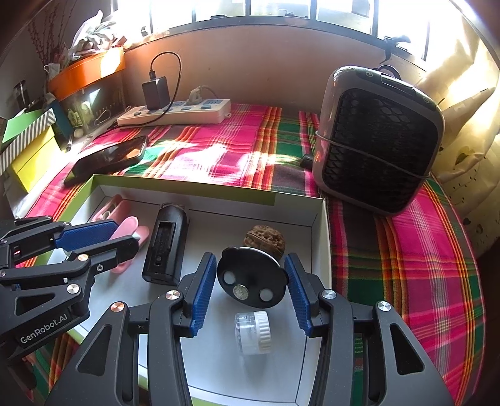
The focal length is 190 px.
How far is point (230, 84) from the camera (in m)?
0.386
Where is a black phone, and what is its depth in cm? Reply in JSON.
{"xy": [125, 154], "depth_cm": 23.3}
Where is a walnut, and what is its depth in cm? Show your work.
Position in the image: (264, 239)
Opposite edges: (247, 231), (284, 248)
Apparent size = √((284 - 247)² + (248 - 231)²) = 41 px
Physical size ≈ 2.8 cm
Distance from the camera = focal length × physical size / apparent size = 190 × 2.8 / 41 = 13.0 cm
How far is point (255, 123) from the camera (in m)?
0.309
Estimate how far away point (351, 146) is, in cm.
13.8
